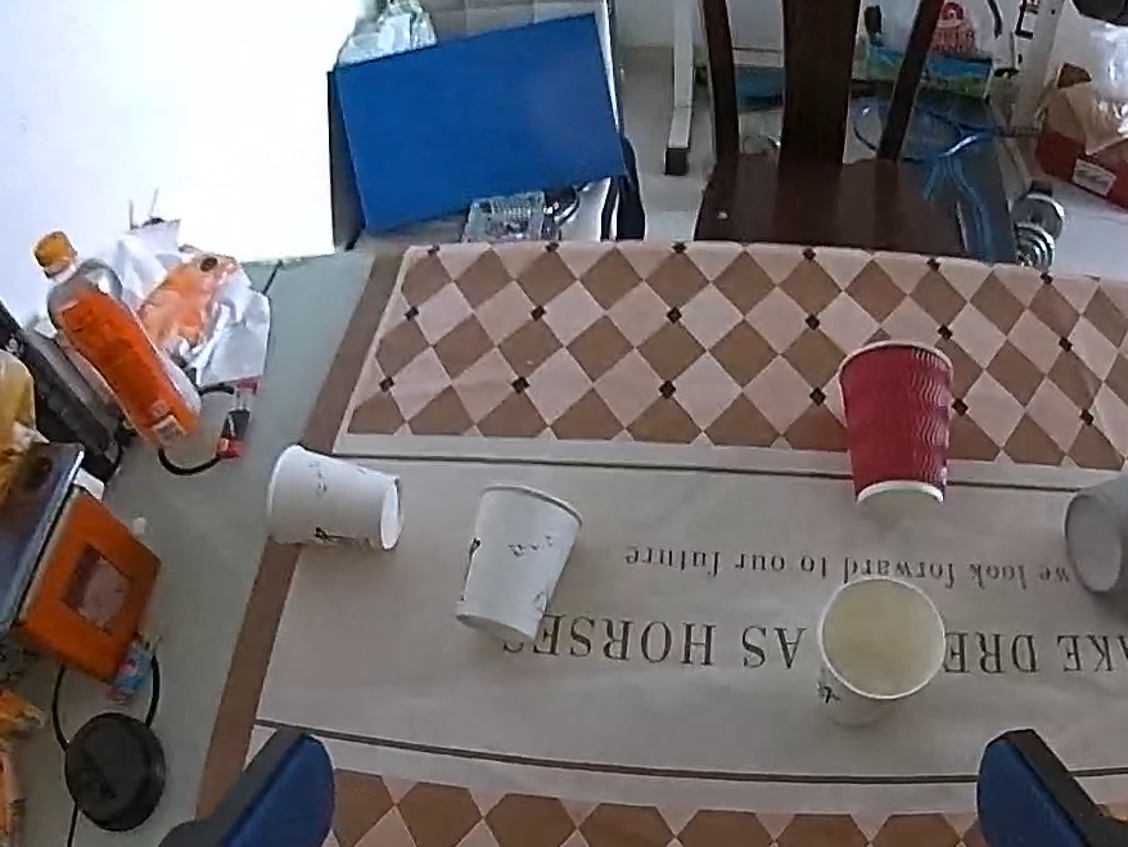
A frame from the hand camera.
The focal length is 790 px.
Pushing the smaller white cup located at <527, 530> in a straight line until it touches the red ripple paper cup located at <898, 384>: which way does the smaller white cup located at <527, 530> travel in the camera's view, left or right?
right
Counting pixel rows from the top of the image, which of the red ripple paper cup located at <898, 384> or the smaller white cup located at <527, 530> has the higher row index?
the smaller white cup
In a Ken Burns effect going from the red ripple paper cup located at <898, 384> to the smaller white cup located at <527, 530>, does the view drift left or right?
left
